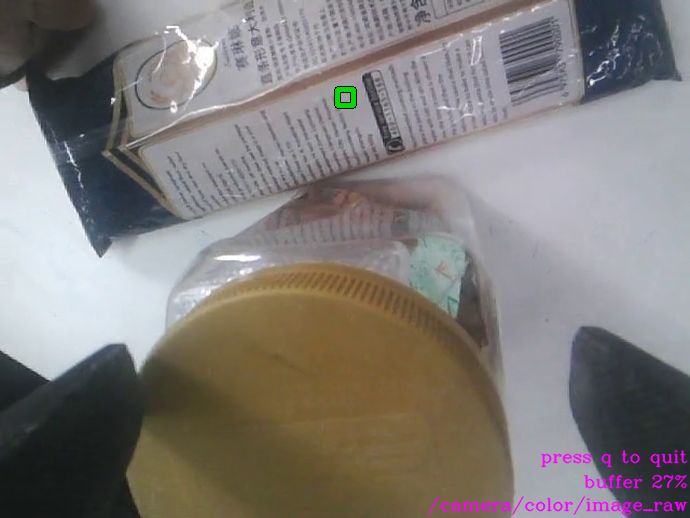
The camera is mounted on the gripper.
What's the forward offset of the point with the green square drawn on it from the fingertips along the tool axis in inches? 5.5 inches.
